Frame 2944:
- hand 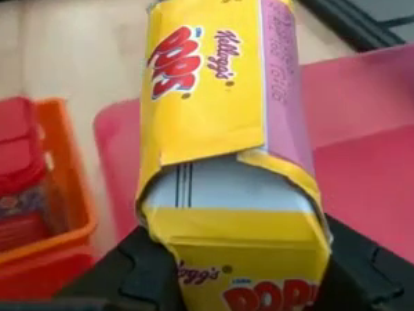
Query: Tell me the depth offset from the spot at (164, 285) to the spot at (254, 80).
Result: 2.6 centimeters.
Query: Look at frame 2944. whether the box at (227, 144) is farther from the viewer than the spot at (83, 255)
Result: No.
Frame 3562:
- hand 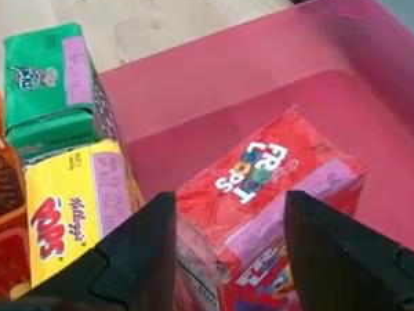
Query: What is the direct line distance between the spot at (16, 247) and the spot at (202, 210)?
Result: 13.2 centimeters.
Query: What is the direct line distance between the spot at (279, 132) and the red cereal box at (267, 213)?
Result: 3.7 centimeters.
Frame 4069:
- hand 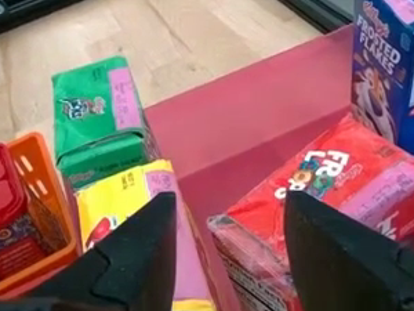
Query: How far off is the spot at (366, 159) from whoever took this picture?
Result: 16.0 centimeters.
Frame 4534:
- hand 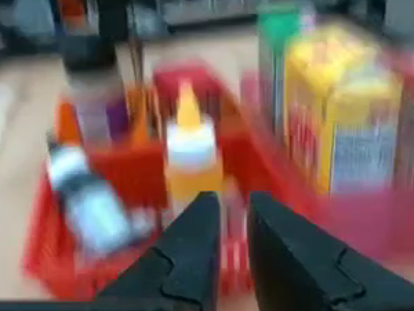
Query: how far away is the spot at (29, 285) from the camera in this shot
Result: 28.8 centimeters.
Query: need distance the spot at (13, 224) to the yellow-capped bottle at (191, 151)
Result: 17.9 centimeters.
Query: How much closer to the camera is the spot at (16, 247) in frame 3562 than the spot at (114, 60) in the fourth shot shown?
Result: 11.5 centimeters.
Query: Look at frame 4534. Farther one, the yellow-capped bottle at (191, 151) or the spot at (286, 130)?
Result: The spot at (286, 130).
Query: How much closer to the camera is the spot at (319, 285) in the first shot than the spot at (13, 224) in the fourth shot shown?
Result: 26.4 centimeters.
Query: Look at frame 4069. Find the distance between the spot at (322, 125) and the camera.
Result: 33.8 centimeters.
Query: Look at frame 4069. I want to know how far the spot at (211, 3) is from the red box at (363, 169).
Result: 38.3 centimeters.
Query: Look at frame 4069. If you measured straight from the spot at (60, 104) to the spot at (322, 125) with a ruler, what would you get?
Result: 19.9 centimeters.
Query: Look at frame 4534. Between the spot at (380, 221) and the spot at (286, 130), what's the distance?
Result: 8.1 centimeters.
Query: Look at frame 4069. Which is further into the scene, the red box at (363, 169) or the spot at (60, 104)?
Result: The spot at (60, 104).
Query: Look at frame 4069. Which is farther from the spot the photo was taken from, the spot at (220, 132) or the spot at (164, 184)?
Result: The spot at (220, 132).
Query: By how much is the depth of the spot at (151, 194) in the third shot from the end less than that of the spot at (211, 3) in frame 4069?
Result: 18.8 centimeters.
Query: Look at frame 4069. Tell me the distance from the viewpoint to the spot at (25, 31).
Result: 53.9 centimeters.
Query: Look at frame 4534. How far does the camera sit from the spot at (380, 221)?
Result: 27.1 centimeters.
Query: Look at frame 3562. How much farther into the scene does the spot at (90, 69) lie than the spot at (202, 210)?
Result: 5.5 centimeters.
